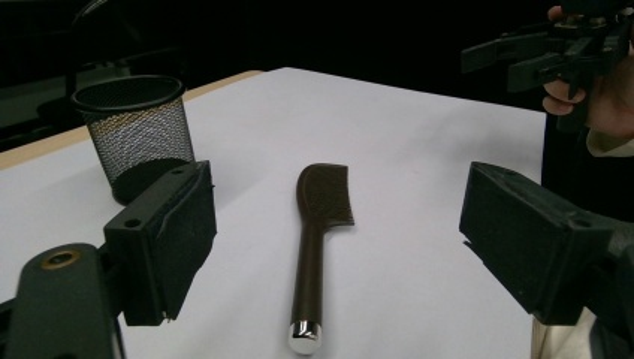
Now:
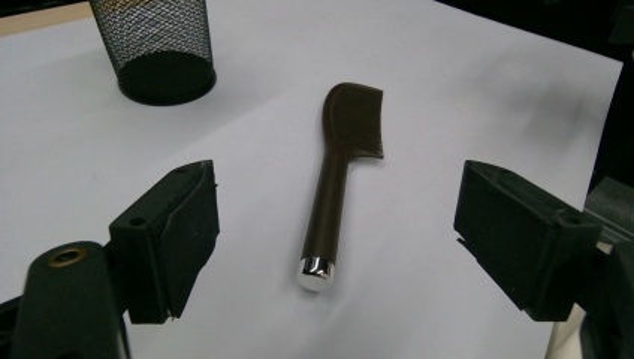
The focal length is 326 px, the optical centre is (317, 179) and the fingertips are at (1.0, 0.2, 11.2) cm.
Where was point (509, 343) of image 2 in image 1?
out of view
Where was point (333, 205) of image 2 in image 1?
[314, 271]
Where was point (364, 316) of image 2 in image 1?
out of view
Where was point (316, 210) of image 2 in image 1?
[299, 278]
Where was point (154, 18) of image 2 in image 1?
[143, 130]
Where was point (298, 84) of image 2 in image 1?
[271, 171]
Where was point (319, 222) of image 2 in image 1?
[303, 288]
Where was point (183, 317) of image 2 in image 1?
out of view
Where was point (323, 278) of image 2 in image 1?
[312, 339]
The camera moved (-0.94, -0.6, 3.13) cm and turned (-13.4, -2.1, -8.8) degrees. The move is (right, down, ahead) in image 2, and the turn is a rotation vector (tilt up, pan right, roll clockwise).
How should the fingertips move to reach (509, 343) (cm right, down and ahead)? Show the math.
In image 1: out of view, so can't triangulate
Estimated depth ≈ 17.1 cm
Right of the camera ≈ 10.2 cm
Down from the camera ≈ 8.7 cm
Offset = (right, down, depth) - fingertips = (10.2, 8.7, 17.1) - (1.0, 0.2, 11.2) = (9.2, 8.5, 5.9) cm
Between the fingers? no
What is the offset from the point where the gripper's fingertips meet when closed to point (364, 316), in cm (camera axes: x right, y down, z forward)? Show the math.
In image 1: out of view, so can't triangulate
Estimated depth ≈ 17.1 cm
Right of the camera = (x - centre x) * depth / focal length = (364 - 317) * 17.1 / 326 = 2.5 cm
Down from the camera = (y - centre y) * depth / focal length = (316 - 179) * 17.1 / 326 = 7.2 cm
Offset = (right, down, depth) - fingertips = (2.5, 7.2, 17.1) - (1.0, 0.2, 11.2) = (1.5, 7.0, 5.9) cm
Between the fingers? no
